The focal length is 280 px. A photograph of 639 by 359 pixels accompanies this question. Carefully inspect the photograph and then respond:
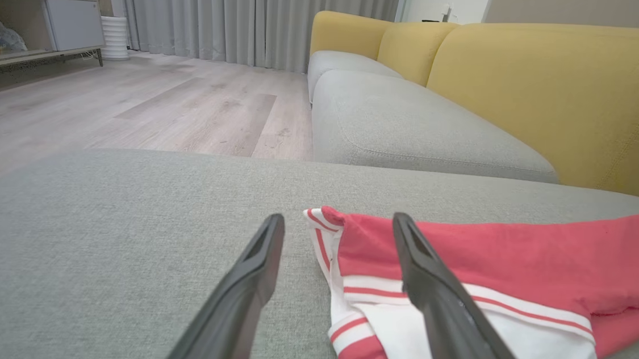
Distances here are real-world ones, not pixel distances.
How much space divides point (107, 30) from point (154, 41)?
81.5 centimetres

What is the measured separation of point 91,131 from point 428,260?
158.3 centimetres

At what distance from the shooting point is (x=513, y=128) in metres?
0.85

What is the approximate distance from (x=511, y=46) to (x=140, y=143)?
147.2cm

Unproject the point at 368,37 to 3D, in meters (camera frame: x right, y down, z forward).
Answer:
(0.439, -1.270, 2.535)

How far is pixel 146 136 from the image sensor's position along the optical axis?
1273 mm

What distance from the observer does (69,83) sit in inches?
73.31

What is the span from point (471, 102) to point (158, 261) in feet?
3.98

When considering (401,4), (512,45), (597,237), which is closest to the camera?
(597,237)

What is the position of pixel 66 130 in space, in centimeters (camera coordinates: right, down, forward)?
(-109.7, -21.5, 124.3)

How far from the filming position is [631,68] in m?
0.54

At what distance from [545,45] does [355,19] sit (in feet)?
6.72

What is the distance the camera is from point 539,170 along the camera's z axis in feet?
2.00

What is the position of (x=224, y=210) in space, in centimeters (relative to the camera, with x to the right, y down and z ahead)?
(-8.4, 2.8, 25.1)

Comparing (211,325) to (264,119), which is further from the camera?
(264,119)

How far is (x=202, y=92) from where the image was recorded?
6.751ft

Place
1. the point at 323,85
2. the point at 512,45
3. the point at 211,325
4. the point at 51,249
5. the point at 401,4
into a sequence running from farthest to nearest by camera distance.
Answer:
the point at 401,4, the point at 323,85, the point at 512,45, the point at 51,249, the point at 211,325

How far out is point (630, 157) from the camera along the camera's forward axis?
1.784ft

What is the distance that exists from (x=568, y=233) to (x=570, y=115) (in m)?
0.62

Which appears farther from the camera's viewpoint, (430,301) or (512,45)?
(512,45)

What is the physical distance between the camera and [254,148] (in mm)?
1319

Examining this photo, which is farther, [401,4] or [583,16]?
[401,4]

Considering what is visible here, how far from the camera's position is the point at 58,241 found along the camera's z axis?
7.98 inches
